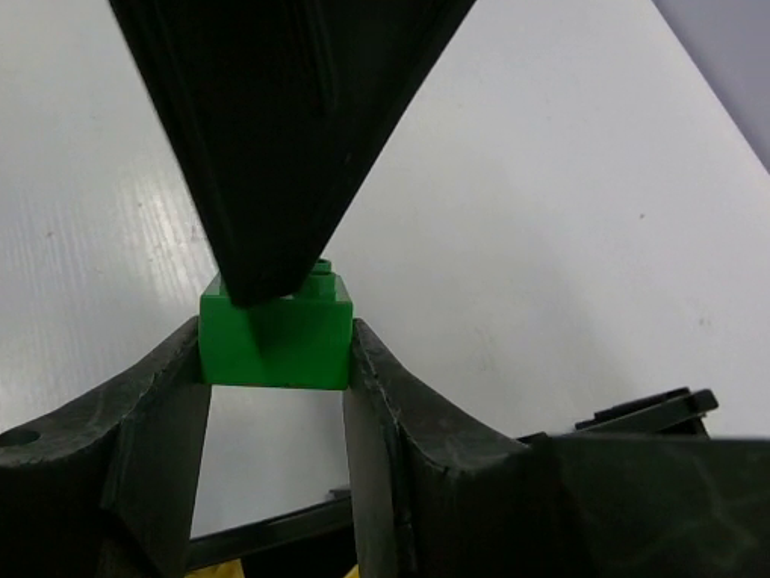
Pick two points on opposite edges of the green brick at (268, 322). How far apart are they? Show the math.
Real span ≈ 3.1 cm
Opposite edges: (201, 320), (352, 326)
Apparent span = √((352 − 201)² + (326 − 320)²) = 151 px
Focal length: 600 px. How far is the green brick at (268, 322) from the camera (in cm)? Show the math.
Depth = focal length × real span ÷ apparent span = 600 × 3.1 ÷ 151 = 12.3 cm
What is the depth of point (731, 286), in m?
0.409
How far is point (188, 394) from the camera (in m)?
0.115
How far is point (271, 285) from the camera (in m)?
0.099
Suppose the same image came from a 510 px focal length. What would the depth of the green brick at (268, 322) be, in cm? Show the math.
Depth = focal length × real span ÷ apparent span = 510 × 3.1 ÷ 151 = 10.5 cm
